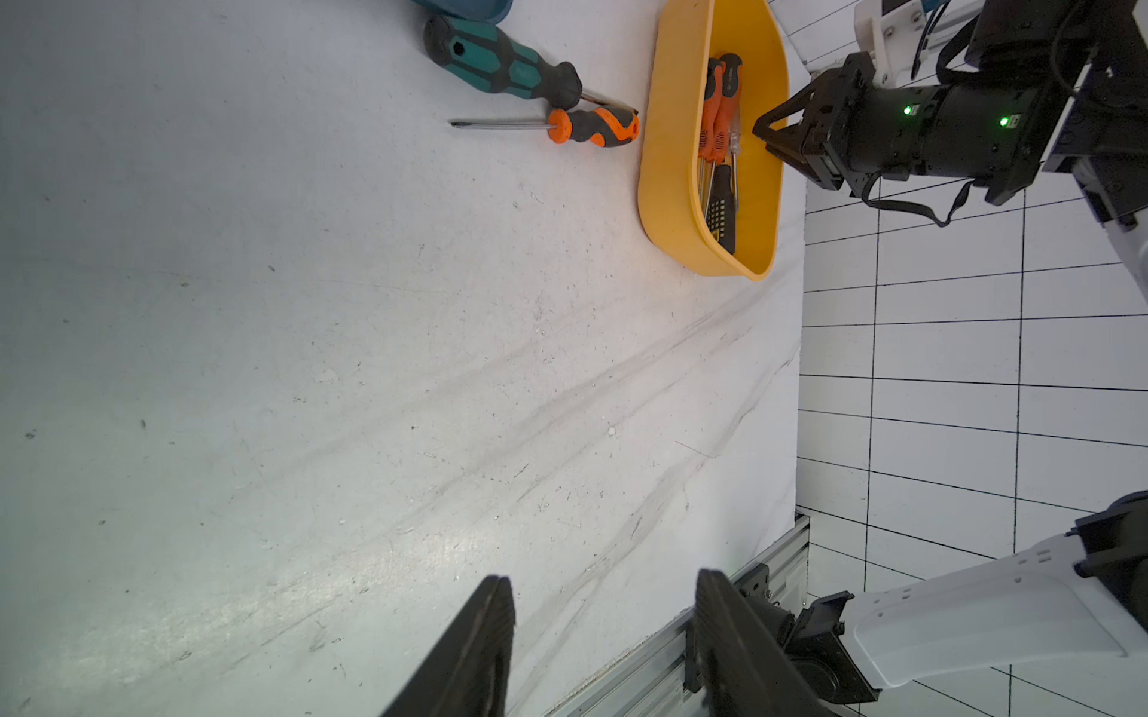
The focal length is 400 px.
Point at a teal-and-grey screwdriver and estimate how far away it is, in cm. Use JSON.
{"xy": [472, 48], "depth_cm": 20.7}
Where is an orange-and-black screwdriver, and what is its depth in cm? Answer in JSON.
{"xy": [603, 125], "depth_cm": 28.7}
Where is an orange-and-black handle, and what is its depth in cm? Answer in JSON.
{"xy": [731, 78], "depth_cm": 39.8}
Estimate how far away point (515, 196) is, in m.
0.260
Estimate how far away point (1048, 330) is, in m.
0.525
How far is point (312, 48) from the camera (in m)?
0.179
